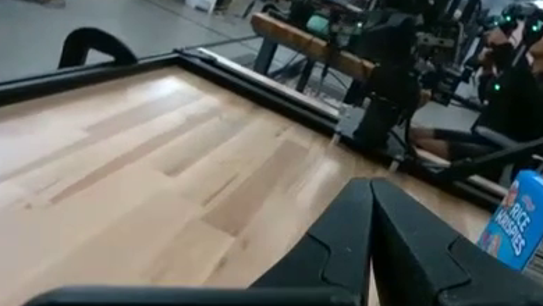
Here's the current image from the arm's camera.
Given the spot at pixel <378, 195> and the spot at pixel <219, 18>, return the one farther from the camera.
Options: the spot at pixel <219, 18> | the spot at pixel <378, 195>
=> the spot at pixel <219, 18>
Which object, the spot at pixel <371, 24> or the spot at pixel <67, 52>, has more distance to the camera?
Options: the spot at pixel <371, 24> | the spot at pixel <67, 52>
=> the spot at pixel <67, 52>
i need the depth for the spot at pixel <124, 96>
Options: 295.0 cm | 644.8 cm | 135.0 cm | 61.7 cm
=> 61.7 cm
